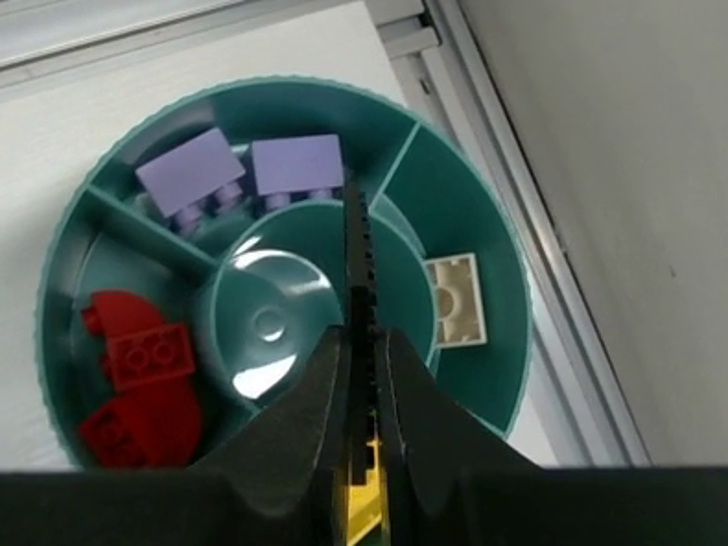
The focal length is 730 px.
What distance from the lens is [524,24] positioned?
0.334m

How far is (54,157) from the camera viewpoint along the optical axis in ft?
0.940

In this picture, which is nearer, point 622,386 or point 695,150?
point 695,150

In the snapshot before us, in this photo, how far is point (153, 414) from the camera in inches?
8.83

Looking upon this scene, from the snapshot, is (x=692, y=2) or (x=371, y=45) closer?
(x=692, y=2)

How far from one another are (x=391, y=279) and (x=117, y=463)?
3.92 inches

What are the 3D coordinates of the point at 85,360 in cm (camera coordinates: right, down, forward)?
(-9.0, 2.8, 23.8)

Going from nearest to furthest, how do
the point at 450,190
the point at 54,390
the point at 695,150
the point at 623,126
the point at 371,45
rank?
the point at 54,390
the point at 450,190
the point at 695,150
the point at 623,126
the point at 371,45

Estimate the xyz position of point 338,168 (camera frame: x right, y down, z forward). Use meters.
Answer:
(-0.009, -0.038, 0.262)

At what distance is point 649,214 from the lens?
12.27 inches

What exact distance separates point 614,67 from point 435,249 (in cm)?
11.3

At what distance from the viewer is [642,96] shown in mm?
288

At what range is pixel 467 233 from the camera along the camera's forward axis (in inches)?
9.97

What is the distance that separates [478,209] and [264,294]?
81 mm

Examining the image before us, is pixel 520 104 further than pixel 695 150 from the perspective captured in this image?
Yes

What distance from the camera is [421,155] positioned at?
24.2cm

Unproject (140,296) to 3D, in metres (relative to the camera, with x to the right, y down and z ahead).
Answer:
(-0.079, 0.008, 0.259)

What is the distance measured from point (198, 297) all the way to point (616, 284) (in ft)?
0.698

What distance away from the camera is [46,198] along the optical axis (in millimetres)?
284

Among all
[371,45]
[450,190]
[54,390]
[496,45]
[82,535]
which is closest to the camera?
[82,535]

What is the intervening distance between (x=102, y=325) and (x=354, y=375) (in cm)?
13.7

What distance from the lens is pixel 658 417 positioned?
359 millimetres

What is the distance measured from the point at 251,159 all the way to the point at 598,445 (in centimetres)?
22.1
